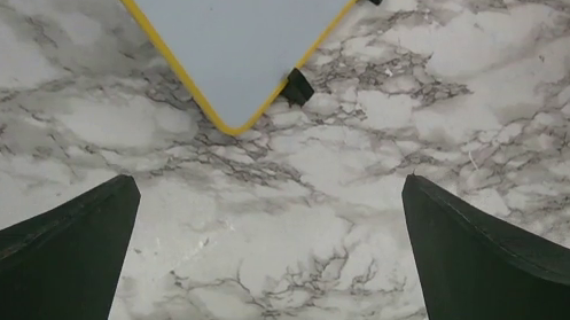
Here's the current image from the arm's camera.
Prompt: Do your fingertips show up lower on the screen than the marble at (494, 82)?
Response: Yes.

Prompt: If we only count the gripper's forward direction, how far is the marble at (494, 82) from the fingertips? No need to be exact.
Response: Approximately 26 centimetres.

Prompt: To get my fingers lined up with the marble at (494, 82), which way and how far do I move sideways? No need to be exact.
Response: 22 centimetres right, roughly.

